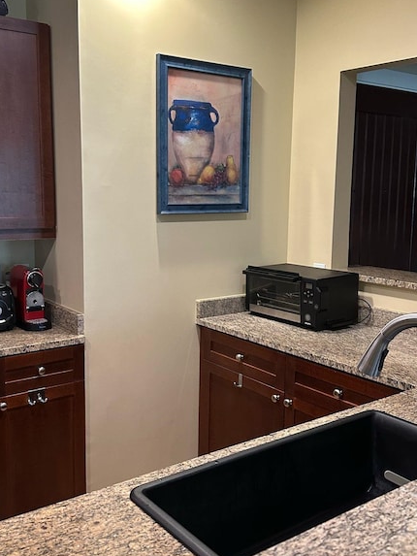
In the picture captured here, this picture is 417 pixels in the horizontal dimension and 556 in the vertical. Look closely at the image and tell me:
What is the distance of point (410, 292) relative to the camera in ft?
8.56

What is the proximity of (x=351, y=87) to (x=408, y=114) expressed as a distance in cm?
96

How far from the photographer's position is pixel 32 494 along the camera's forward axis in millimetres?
2364

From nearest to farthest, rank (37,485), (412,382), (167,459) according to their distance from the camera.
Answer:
(412,382)
(37,485)
(167,459)

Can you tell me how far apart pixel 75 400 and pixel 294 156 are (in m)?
1.65

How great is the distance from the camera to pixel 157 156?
2.56 m

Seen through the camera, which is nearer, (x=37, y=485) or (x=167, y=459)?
(x=37, y=485)

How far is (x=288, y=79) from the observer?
9.82 ft

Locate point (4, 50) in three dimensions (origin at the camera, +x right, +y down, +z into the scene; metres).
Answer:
(-0.85, -0.95, 2.38)

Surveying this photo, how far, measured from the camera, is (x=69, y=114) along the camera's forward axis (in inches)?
94.5

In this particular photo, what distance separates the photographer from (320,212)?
9.69 feet

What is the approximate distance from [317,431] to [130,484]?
48 centimetres

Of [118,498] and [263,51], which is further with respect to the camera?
[263,51]

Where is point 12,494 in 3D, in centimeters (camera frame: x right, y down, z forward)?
(-78, 86, 230)

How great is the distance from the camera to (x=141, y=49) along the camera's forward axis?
8.04 feet

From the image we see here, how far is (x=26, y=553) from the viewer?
0.91 meters

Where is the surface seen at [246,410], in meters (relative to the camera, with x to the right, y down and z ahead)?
(0.17, 0.59, 2.61)

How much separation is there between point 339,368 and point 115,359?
3.21ft

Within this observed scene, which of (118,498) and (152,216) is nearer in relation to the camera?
(118,498)

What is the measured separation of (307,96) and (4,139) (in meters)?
1.51

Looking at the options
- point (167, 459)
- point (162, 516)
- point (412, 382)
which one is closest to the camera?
point (162, 516)

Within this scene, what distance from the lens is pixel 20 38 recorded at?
2415 mm

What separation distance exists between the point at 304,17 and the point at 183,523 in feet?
8.47
